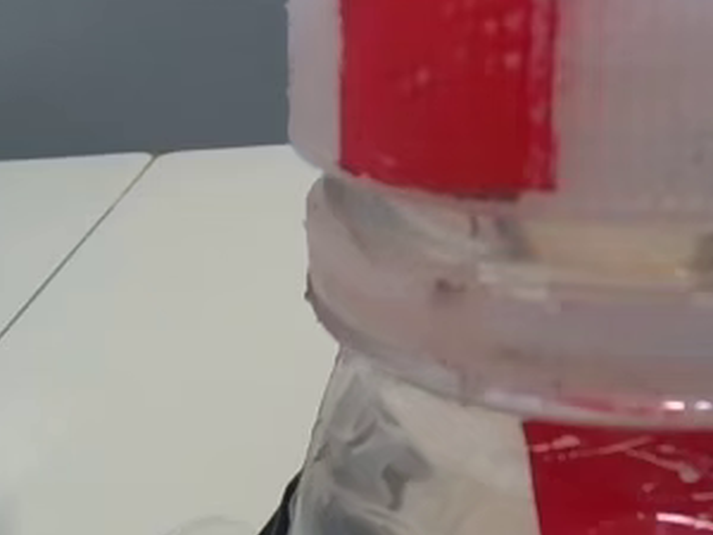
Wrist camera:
Tell me how far into the scene the surface at [654, 448] sits, measured from the camera.
(1) 4 centimeters
(2) 2 centimeters
(3) 6 centimeters
(4) 1 centimeter
(3) 6 centimeters
Tell me how far into the scene the surface at [623, 17] sits, measured from the camera.
(1) 14 centimeters
(2) 29 centimeters
(3) 7 centimeters
(3) 7 centimeters
Tell me how far into the scene the surface at [96, 210] sits, measured from the camera.
(1) 57 centimeters
(2) 29 centimeters
(3) 15 centimeters
(1) 57 centimeters
Tell me how far into the scene the surface at [120, 255] sits, measured from the camera.
(1) 31 centimeters
(2) 51 centimeters
(2) 51 centimeters
Tell me how far into the scene the surface at [659, 8] sits, measured from the camera.
(1) 11 centimeters
(2) 30 centimeters
(3) 18 centimeters
(4) 7 centimeters
(4) 7 centimeters
Tell me how far into the scene the surface at [597, 117] sits, measured from the camera.
(1) 21 centimeters
(2) 37 centimeters
(3) 12 centimeters
(4) 7 centimeters
(4) 7 centimeters
